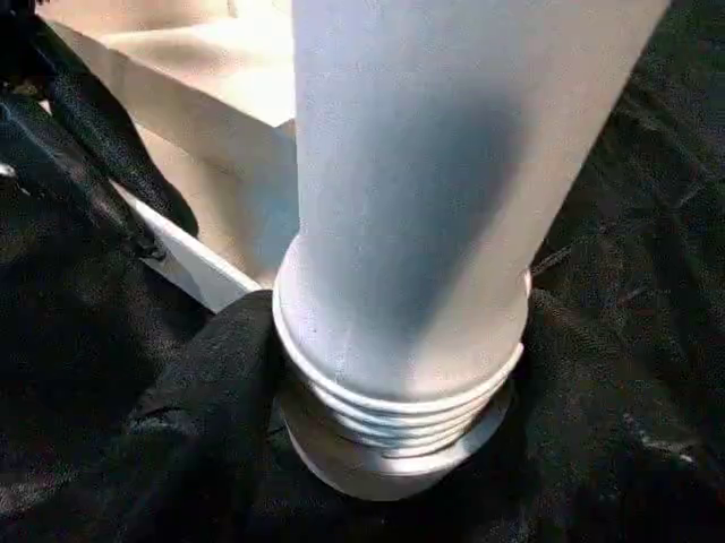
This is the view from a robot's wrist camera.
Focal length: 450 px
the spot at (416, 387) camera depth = 76 millimetres
